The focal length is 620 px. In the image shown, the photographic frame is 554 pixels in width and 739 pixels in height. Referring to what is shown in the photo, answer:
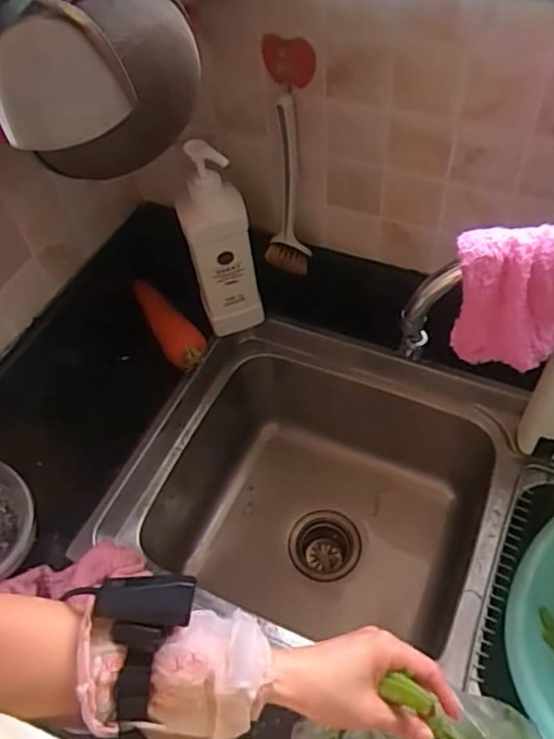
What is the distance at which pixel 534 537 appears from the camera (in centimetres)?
74.6

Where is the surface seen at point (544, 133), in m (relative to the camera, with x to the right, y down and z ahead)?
(0.273, -0.240, 0.614)

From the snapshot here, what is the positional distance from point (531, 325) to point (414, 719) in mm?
336

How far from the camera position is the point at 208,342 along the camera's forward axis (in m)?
0.894

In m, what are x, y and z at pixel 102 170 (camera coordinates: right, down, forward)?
(-0.153, -0.176, 0.545)

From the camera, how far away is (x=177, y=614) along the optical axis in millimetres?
461

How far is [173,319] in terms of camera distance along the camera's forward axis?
0.836m

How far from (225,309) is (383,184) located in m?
0.275

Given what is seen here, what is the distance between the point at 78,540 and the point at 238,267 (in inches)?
15.12

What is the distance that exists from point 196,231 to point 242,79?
0.601 feet

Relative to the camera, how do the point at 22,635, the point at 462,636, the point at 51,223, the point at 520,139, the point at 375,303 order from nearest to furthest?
the point at 22,635
the point at 520,139
the point at 462,636
the point at 51,223
the point at 375,303

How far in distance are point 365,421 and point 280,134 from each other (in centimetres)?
55.5

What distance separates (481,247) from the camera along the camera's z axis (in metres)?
0.504

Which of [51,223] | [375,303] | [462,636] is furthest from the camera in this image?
[375,303]

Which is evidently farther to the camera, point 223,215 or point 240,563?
point 240,563

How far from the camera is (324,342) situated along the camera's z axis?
89.8cm

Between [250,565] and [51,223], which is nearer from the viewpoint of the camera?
[51,223]

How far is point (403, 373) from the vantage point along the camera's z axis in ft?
2.864

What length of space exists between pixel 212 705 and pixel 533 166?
58.4 centimetres

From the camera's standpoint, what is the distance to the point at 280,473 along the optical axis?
1.020m

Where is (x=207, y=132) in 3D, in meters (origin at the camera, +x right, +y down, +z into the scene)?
(-0.088, -0.300, 0.775)

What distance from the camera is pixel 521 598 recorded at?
70.5 cm
